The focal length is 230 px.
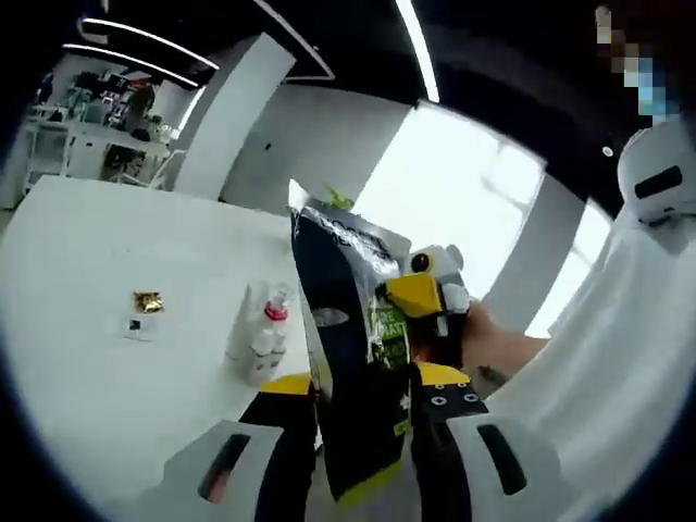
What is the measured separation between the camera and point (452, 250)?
267mm

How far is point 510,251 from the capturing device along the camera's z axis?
1984mm

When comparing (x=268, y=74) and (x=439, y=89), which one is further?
(x=268, y=74)

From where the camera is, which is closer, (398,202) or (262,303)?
(262,303)

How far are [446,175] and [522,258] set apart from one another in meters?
1.21

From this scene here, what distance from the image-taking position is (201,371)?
0.28 metres

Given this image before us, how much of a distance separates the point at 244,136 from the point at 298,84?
1.43 m

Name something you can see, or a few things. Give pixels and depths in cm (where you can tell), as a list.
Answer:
- small gold wrapper [147, 300]
- bright light strip [419, 49]
- white pillar [218, 120]: 199.7 cm
- big window [457, 207]

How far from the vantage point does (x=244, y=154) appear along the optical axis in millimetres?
3107

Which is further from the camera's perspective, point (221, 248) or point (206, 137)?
point (206, 137)

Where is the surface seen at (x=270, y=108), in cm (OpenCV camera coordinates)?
(-136.4, -250.7, 300.0)

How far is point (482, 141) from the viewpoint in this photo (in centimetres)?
207.1

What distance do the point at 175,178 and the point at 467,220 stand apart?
334.1 centimetres

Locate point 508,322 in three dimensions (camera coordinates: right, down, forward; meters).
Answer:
(1.606, 0.637, 1.935)

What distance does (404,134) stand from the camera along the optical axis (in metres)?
2.40

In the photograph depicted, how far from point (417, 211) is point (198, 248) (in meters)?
2.19

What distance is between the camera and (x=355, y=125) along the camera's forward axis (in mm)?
2582

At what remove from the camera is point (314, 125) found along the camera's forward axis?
9.037 ft
